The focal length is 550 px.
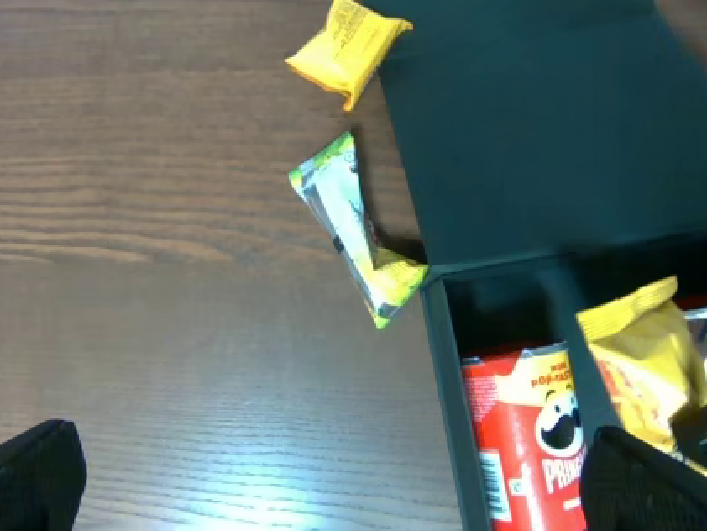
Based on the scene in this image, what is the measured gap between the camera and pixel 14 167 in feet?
1.289

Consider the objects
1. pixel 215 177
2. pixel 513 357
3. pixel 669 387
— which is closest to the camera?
pixel 669 387

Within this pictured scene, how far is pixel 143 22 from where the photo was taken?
40.1cm

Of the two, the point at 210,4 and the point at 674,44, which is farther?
the point at 210,4

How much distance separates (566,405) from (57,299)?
34.2 centimetres

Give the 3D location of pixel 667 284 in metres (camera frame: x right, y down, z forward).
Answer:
(0.139, 0.008, 0.248)

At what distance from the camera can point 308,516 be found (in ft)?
1.192

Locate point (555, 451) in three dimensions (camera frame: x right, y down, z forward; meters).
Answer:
(0.107, 0.099, 0.297)

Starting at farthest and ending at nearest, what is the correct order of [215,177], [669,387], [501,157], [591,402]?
1. [215,177]
2. [591,402]
3. [501,157]
4. [669,387]

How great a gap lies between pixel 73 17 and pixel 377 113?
0.807 feet

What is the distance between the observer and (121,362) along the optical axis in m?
0.377

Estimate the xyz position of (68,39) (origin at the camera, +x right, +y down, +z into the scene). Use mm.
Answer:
(-218, -173, 402)

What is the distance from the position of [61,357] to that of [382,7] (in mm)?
342

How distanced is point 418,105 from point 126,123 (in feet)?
0.699

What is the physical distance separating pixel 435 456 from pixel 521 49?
285 mm

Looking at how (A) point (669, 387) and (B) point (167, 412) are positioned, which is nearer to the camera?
(A) point (669, 387)

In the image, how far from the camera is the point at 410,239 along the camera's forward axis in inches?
14.94

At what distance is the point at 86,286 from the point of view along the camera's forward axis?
38.2 centimetres

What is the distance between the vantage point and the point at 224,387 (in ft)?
1.224

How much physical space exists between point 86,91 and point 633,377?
15.69 inches

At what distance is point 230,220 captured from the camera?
38.4 cm

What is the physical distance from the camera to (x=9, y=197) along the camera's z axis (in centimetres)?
39.1

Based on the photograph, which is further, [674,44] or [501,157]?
[674,44]
